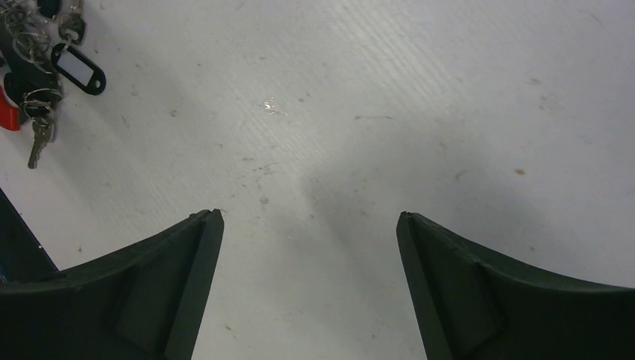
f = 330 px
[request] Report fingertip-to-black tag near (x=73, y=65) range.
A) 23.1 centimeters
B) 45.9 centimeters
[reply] A) 23.1 centimeters
